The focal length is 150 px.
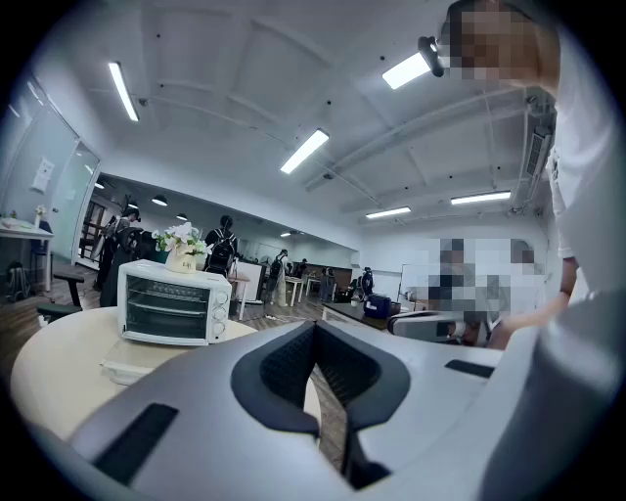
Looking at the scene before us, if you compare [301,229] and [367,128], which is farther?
[301,229]

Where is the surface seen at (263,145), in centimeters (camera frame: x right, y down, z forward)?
(-115.0, -246.8, 296.8)

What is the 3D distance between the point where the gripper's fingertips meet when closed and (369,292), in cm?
172.8

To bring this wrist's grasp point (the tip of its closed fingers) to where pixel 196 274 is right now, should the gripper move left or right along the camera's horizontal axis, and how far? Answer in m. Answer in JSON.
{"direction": "left", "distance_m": 0.531}

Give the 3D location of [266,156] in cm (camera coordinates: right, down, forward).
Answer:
(-116.8, -239.2, 330.9)

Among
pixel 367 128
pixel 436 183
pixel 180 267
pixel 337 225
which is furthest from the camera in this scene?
pixel 337 225

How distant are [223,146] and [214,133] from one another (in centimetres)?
38.0

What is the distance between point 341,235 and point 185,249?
16.335 feet

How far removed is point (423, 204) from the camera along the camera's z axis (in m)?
3.864

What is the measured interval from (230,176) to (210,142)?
103.3cm

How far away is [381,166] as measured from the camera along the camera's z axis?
3.011 meters

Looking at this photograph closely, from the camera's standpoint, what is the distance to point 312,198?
4.419 meters

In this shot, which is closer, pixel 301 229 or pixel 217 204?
pixel 217 204

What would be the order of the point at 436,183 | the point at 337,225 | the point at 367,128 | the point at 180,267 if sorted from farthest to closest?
the point at 337,225, the point at 436,183, the point at 367,128, the point at 180,267

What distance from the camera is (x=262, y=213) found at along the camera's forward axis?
361.6cm

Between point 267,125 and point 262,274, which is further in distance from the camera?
point 262,274

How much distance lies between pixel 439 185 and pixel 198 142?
6053 mm

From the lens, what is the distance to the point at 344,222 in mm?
5283

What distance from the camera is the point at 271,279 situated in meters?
3.910

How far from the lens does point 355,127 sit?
224.7 cm

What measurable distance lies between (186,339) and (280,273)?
3544 mm

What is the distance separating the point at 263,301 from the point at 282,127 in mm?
4069

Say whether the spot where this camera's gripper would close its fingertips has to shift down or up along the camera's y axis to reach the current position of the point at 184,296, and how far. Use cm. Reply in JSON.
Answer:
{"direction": "down", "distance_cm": 12.8}

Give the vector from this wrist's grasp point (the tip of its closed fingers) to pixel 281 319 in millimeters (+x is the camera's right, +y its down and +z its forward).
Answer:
(-675, 1425, 2839)

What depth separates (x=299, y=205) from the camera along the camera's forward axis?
421.0 centimetres

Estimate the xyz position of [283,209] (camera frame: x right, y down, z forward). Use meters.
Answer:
(-0.801, -1.098, 3.920)

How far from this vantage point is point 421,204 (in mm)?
3884
